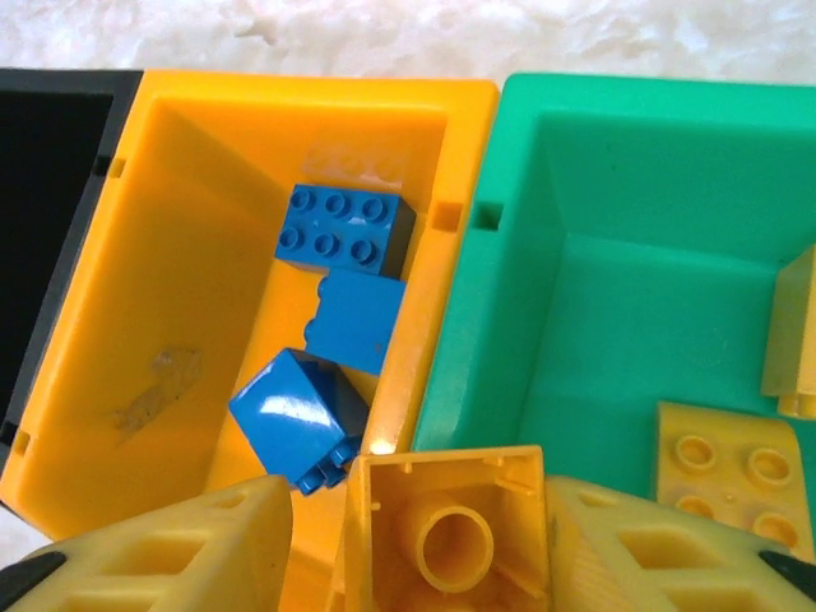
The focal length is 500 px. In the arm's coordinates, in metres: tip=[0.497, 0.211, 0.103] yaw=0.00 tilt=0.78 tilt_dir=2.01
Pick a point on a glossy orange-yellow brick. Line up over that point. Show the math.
Glossy orange-yellow brick: pixel (446, 534)
Spot straight below the gripper: (411, 500)
Gap right in the image ≈ 0.008 m
Gap up in the image ≈ -0.005 m
Image right, in the arm's axes = (cos(yaw), sin(yaw)) = (cos(0.00), sin(0.00)) = (1.000, 0.000)
Image up, in the arm's axes = (-sin(yaw), cos(yaw)) = (0.000, 1.000)
Move = gap right × image right + gap up × image up = 0.008 × (1.000, 0.000) + (-0.005) × (0.000, 1.000) = (0.008, -0.005) m
Target = tip + move = (0.497, 0.211) + (0.008, -0.005) = (0.505, 0.206) m
Distance to move = √(0.008² + (-0.005)²) = 0.009 m
Lined up to begin with (within 0.02 m)? 0.009 < 0.02, so yes
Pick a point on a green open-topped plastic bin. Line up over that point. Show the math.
Green open-topped plastic bin: pixel (641, 211)
Spot straight below the gripper: (411, 500)
Gap right in the image ≈ 0.049 m
Gap up in the image ≈ 0.072 m
Image right, in the arm's axes = (cos(yaw), sin(yaw)) = (cos(0.00), sin(0.00)) = (1.000, 0.000)
Image up, in the arm's axes = (-sin(yaw), cos(yaw)) = (0.000, 1.000)
Move = gap right × image right + gap up × image up = 0.049 × (1.000, 0.000) + 0.072 × (0.000, 1.000) = (0.049, 0.072) m
Target = tip + move = (0.497, 0.211) + (0.049, 0.072) = (0.546, 0.283) m
Distance to move = √(0.049² + 0.072²) = 0.087 m
Lined up to begin with (within 0.02 m)? 0.087 ≥ 0.02, so no
